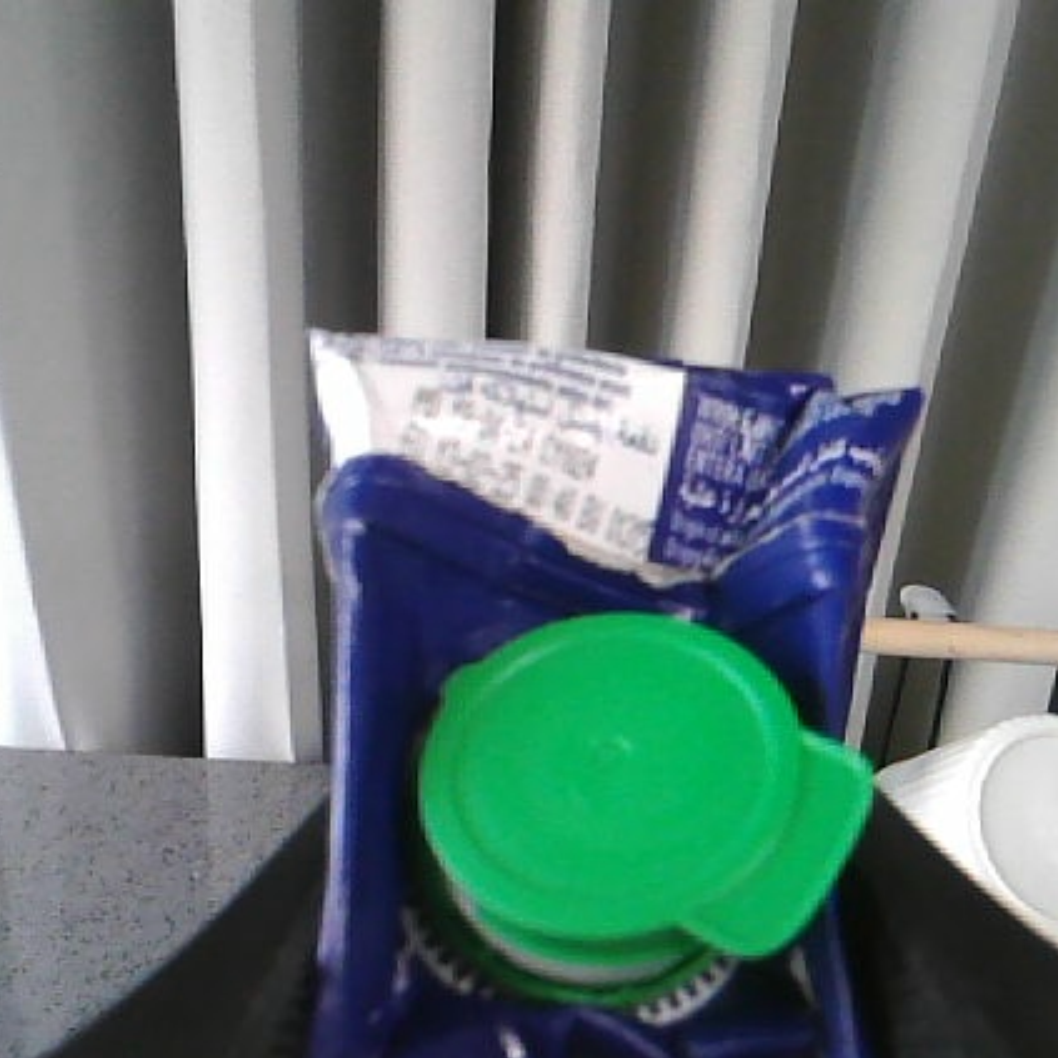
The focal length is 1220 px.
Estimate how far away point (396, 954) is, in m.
0.09
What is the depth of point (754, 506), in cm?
10.2
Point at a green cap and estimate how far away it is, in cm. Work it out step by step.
Position in the image: (636, 814)
Opposite edges: (423, 830), (857, 758)
Size in pixels = sqrt((857 - 423)^2 + (830 - 758)^2) = 440 px
Real size: about 3.1 cm
Depth = focal length * real size / size in pixels = 1220 * 3.1 / 440 = 8.6 cm
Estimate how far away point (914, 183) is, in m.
0.50
